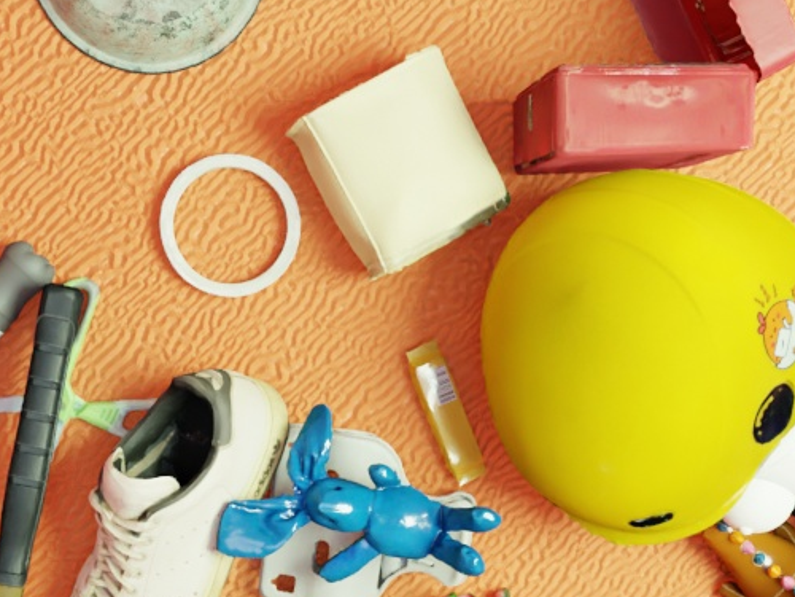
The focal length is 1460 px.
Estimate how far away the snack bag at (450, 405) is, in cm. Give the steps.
Opposite edges: (418, 345), (472, 480)
Actual size ≈ 10.0 cm
Size in the image = √((472 − 418)² + (480 − 345)²) = 145 px
Distance = focal length × actual size / size in the image = 1460 × 10.0 / 145 = 100.7 cm
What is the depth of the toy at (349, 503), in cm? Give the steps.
Opposite edges: (289, 451), (484, 572)
Actual size ≈ 14.6 cm
Size in the image = √((484 − 289)² + (572 − 451)²) = 229 px
Distance = focal length × actual size / size in the image = 1460 × 14.6 / 229 = 93.1 cm
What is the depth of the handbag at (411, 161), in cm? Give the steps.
Opposite edges: (359, 84), (447, 244)
Actual size ≈ 11.8 cm
Size in the image = √((447 − 359)² + (244 − 84)²) = 183 px
Distance = focal length × actual size / size in the image = 1460 × 11.8 / 183 = 94.1 cm
